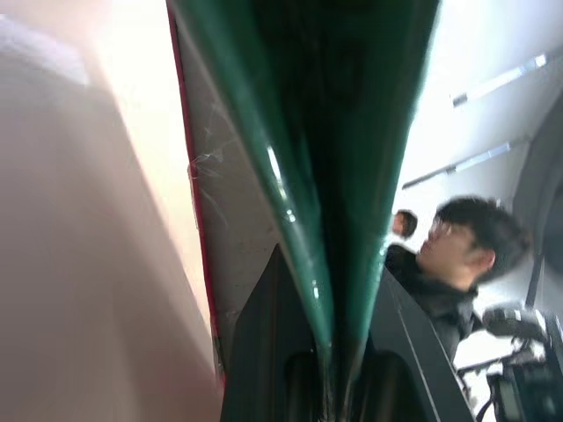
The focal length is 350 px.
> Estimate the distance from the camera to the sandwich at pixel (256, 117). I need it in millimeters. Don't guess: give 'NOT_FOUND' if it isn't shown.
NOT_FOUND
> Find a person. Give the pixel, then the depth in millimeters. Don't guess: give 'NOT_FOUND' if it isn't shown.
(457, 256), 877 mm
